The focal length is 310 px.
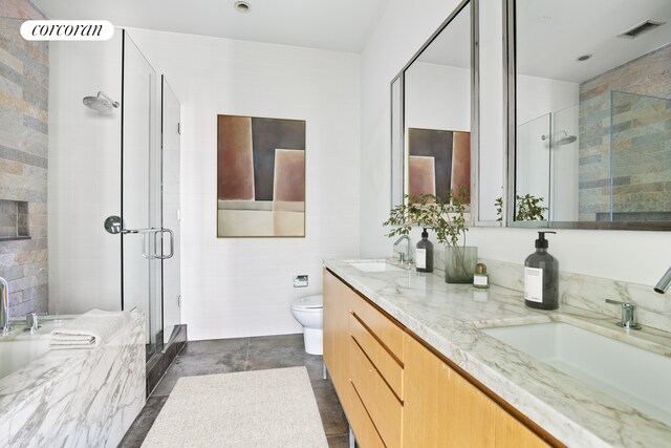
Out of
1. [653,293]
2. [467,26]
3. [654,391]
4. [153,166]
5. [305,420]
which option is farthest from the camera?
[153,166]

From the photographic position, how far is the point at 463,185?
152cm

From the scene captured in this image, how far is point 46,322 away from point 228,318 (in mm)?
1443

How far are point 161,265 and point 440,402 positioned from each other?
240 centimetres

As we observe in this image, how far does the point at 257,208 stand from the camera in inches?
116

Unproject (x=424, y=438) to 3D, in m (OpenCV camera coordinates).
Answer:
(0.23, 0.54, 0.80)

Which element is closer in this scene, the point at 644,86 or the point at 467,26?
the point at 644,86

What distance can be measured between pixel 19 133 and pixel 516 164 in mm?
2460

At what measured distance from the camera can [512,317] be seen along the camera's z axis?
0.86 metres

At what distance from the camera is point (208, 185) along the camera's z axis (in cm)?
286

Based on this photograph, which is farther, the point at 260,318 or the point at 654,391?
the point at 260,318

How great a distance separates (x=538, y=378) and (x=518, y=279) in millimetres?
744

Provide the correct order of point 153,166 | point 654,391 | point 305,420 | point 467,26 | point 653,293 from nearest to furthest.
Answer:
1. point 654,391
2. point 653,293
3. point 467,26
4. point 305,420
5. point 153,166

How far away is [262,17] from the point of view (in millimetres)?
2609

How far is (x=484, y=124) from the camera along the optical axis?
137 cm

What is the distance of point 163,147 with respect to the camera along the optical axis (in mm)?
2457

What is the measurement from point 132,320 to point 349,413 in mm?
1330

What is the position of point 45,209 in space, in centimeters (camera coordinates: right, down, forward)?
(-174, -9, 188)

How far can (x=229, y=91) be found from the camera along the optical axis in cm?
291

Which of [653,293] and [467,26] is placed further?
[467,26]

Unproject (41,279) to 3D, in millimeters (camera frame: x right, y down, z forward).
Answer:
(-1790, 338, 1905)

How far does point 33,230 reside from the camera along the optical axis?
6.14ft

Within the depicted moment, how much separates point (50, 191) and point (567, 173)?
2.58 metres
